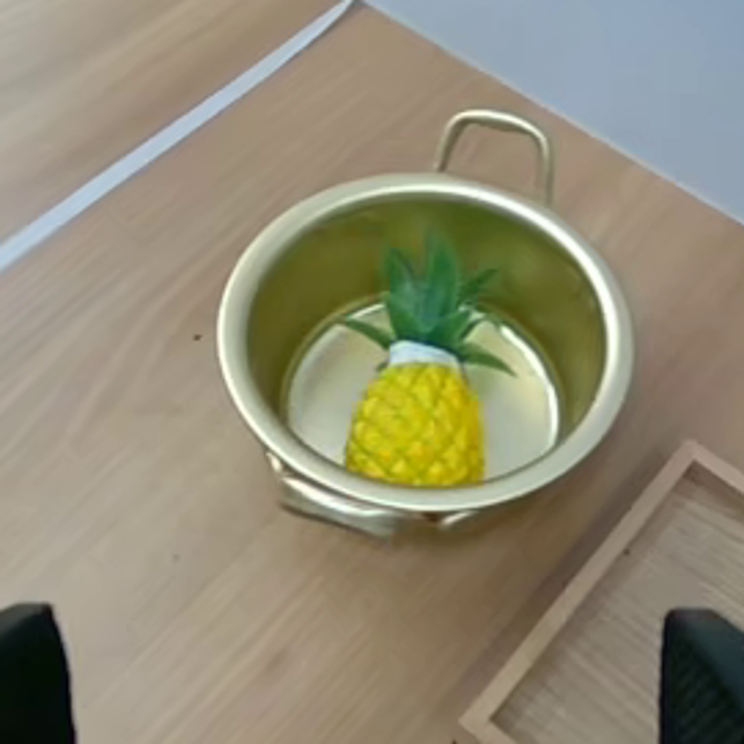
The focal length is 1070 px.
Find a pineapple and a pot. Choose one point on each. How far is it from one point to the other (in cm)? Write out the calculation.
Pineapple: pixel (418, 418), depth ≈ 41.7 cm
Pot: pixel (297, 372), depth ≈ 48.1 cm
Difference across the image ≈ 6.1 cm
Depth difference = 48.1 - 41.7 = 6.4 cm
Distance = √(difference across the image² + depth difference²) = √(6.1² + 6.4²) = 8.8 cm
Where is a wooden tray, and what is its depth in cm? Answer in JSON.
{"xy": [712, 542], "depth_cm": 45.2}
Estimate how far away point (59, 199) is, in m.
0.537
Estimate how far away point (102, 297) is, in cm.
50.5
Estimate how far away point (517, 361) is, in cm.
49.6
